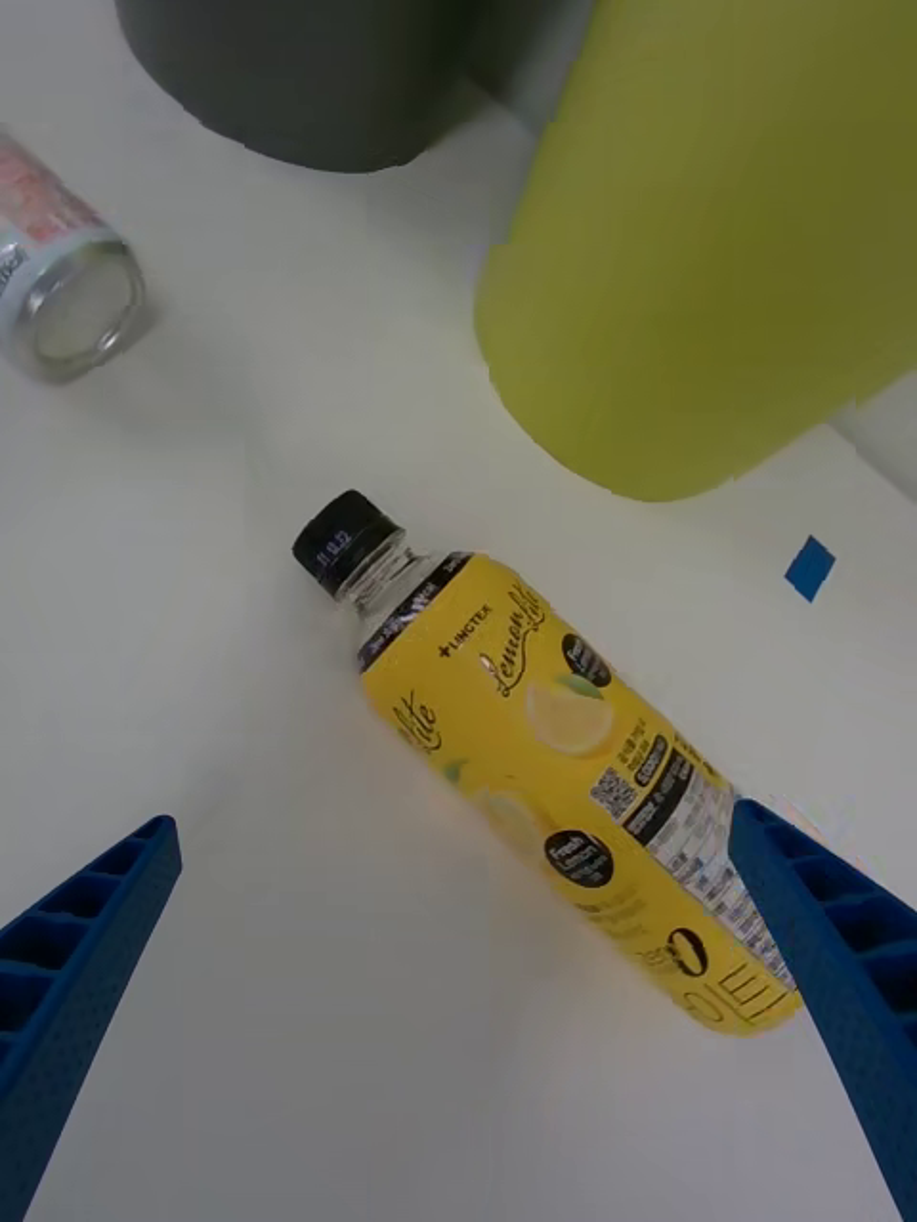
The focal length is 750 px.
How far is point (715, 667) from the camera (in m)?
0.329
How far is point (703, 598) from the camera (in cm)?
34.2
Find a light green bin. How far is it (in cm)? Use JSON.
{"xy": [705, 268], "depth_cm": 23.7}
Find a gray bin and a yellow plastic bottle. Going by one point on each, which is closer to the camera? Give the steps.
Gray bin: at (306, 77), depth ≈ 30.5 cm
Yellow plastic bottle: at (574, 783), depth ≈ 21.4 cm
Comparison: 21.4 < 30.5
Closer: yellow plastic bottle
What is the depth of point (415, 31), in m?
0.299
